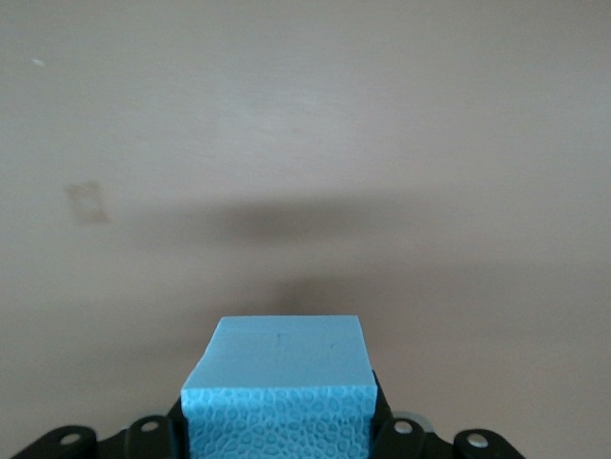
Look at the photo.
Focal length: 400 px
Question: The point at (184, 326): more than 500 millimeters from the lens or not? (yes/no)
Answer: no

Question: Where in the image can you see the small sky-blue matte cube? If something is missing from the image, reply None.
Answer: (279, 402)

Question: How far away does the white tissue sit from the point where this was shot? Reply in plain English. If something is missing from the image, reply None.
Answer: None

